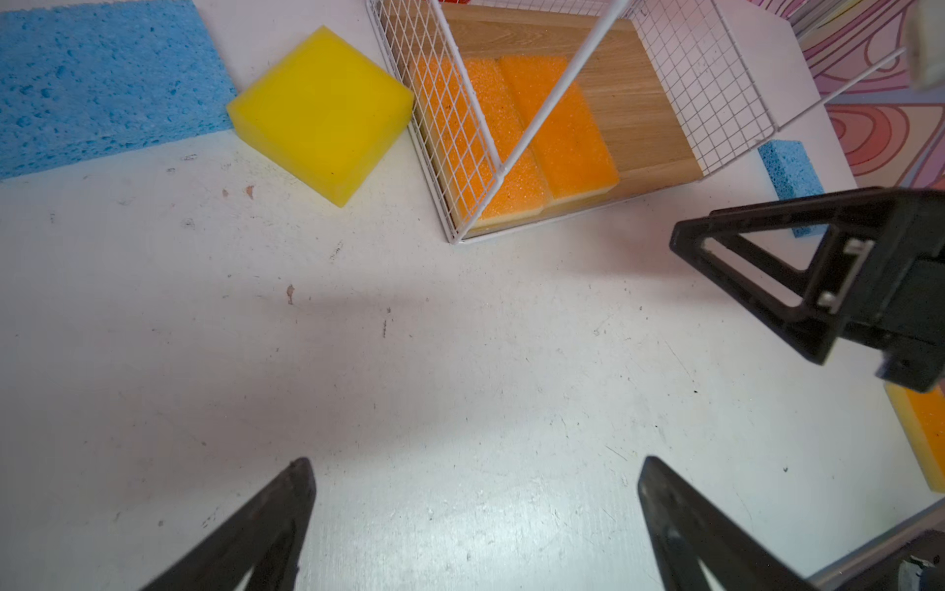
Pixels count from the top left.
Is the gripper's fingertip position short of the yellow sponge at 323,114 after moving 10 cm forward? Return a boolean. True
Across the image, toward the thin speckled blue sponge at 116,81, which way does the yellow sponge at 323,114 need to go? Left or right? Left.
Quick question: up or down in the image to get the gripper closer to the thin speckled blue sponge at 116,81? Up.
